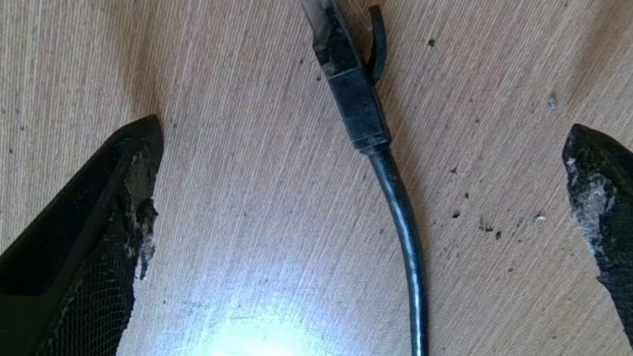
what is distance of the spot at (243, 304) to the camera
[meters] Roughly 0.162 m.
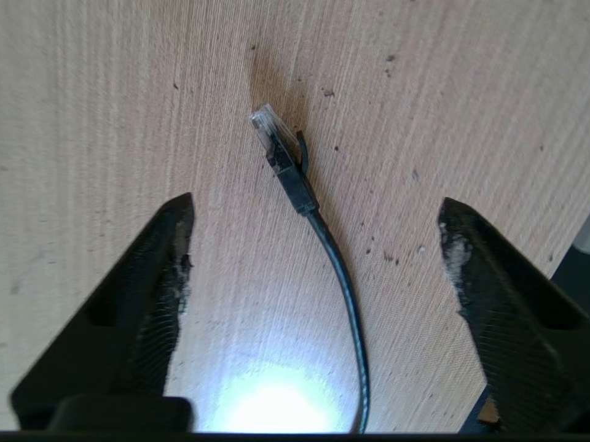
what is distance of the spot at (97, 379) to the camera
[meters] Roughly 0.062 m.
